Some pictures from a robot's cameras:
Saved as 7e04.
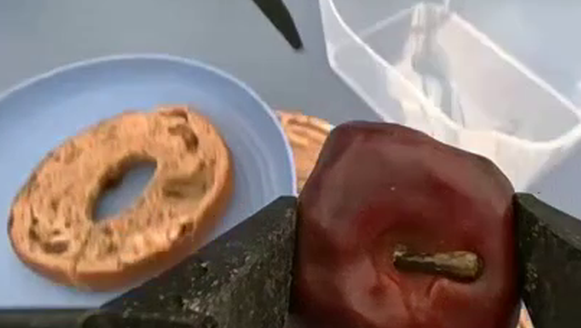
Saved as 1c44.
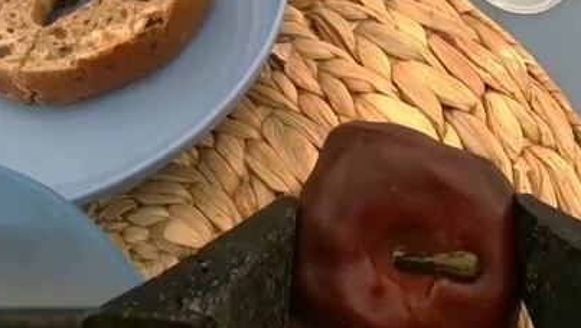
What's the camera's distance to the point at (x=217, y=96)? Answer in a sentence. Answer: The point at (x=217, y=96) appears at a camera distance of 183 mm.
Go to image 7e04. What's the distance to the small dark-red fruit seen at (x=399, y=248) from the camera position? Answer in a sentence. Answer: The small dark-red fruit seen at (x=399, y=248) appears at a camera distance of 96 mm.
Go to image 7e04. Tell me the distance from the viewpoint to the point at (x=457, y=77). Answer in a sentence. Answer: The distance between the lens and the point at (x=457, y=77) is 334 mm.
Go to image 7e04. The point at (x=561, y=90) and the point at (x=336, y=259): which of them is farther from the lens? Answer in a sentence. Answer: Seen from the camera, of the point at (x=561, y=90) and the point at (x=336, y=259) the further one is the point at (x=561, y=90).
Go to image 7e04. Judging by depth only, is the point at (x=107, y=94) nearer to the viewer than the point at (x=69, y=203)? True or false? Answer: False.
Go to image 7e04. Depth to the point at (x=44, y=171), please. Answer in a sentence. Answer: From the look of it, the point at (x=44, y=171) is 267 mm from the camera.
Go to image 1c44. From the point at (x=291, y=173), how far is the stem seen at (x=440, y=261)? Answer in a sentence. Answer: The distance separating the point at (x=291, y=173) and the stem seen at (x=440, y=261) is roughly 99 mm.
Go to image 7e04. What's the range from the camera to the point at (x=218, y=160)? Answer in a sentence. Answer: The point at (x=218, y=160) is at a depth of 261 mm.
